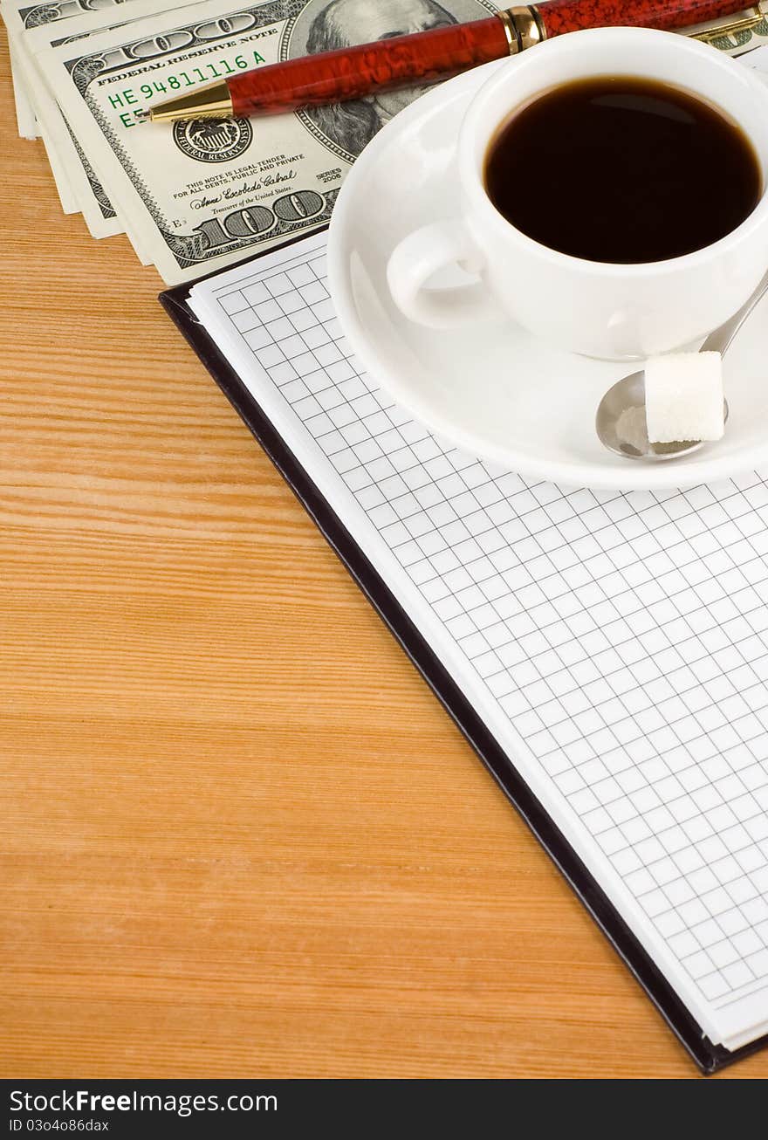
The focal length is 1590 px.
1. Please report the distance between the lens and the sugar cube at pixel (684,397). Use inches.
13.1
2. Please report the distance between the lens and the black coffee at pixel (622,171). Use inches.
13.6
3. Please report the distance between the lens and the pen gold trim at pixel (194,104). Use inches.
16.7
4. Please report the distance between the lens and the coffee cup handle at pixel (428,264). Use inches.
13.2
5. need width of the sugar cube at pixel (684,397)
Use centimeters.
1.6
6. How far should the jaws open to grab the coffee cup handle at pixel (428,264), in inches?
0.9
